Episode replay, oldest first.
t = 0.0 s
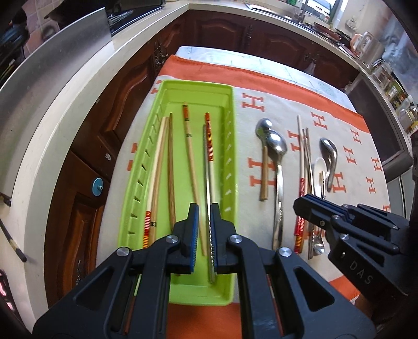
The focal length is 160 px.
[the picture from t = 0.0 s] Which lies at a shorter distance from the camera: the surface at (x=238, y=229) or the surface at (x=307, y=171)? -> the surface at (x=238, y=229)
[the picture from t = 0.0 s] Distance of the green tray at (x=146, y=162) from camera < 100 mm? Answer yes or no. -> no
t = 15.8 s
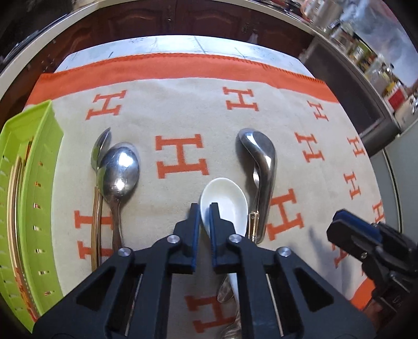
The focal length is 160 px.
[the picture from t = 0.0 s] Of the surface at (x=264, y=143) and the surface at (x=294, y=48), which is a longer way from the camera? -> the surface at (x=294, y=48)
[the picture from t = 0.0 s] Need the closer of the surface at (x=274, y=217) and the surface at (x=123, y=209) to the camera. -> the surface at (x=123, y=209)
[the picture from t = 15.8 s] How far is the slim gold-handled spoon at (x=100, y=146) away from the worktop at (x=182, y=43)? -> around 279 mm
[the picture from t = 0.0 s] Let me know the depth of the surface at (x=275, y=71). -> around 377 mm
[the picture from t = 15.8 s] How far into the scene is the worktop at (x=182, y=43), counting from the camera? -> around 266 mm
